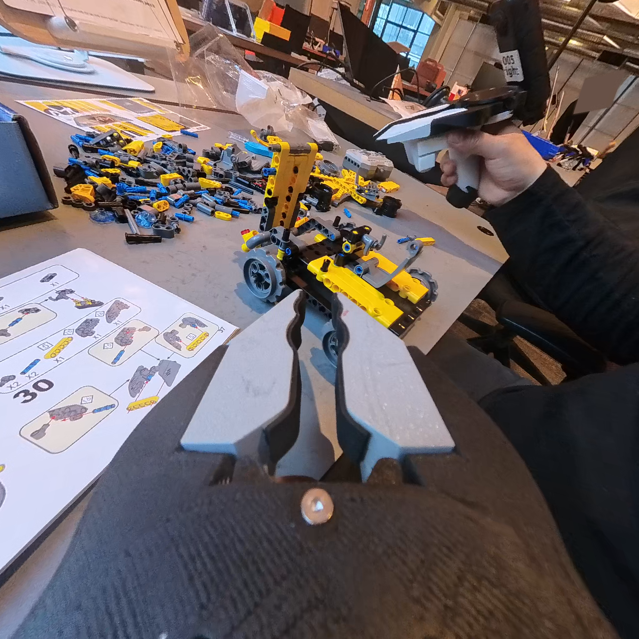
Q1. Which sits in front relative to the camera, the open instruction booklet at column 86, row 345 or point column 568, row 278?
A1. the open instruction booklet at column 86, row 345

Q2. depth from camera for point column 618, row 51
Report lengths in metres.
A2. 4.698 metres

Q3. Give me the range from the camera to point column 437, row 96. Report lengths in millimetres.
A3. 759 millimetres

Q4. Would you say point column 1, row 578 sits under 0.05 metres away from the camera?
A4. nope

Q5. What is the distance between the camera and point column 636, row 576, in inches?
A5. 4.8 inches

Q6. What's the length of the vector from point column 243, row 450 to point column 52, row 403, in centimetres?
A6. 11.4 centimetres

